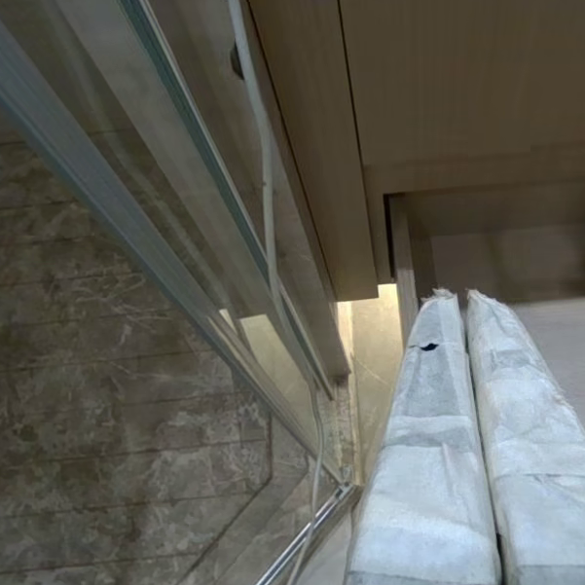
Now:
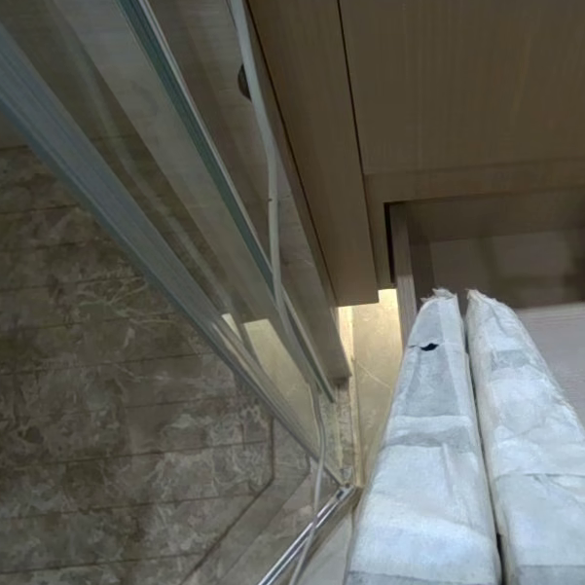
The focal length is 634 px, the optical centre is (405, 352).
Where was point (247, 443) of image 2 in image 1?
[245, 441]
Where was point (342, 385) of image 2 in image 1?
[341, 383]
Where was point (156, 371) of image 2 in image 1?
[152, 368]
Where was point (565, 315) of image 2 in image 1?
[569, 310]
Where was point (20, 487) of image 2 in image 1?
[15, 486]
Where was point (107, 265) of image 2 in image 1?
[103, 261]
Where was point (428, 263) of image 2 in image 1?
[429, 258]
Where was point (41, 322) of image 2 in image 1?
[36, 319]
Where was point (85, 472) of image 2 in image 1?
[80, 471]
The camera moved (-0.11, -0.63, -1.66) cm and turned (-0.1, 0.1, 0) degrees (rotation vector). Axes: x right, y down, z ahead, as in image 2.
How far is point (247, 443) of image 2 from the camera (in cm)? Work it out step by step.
Match in image 1: (245, 441)
Lens distortion: small
Without the rotation = (245, 441) rotated by (0.1, -0.1, 0) degrees = (244, 440)
Disparity in x = 244 − 247 = -3 px, too small to triangulate
Estimated depth ≈ 100.9 cm
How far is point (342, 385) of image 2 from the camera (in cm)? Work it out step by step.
Match in image 1: (341, 383)
Lens distortion: small
Without the rotation = (341, 383) rotated by (0.1, -0.1, 0) degrees = (340, 382)
Disparity in y = 382 − 385 = -3 px, too small to triangulate
Estimated depth ≈ 101.8 cm
